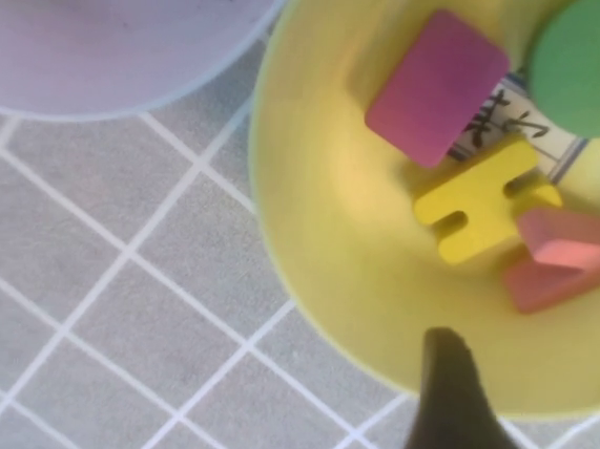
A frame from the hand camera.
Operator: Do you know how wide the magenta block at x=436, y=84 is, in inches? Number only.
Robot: 0.9
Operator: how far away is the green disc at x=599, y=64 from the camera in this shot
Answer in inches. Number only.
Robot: 6.0
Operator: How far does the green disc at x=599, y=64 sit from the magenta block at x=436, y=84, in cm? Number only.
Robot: 3.8
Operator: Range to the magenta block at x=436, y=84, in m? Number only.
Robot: 0.157
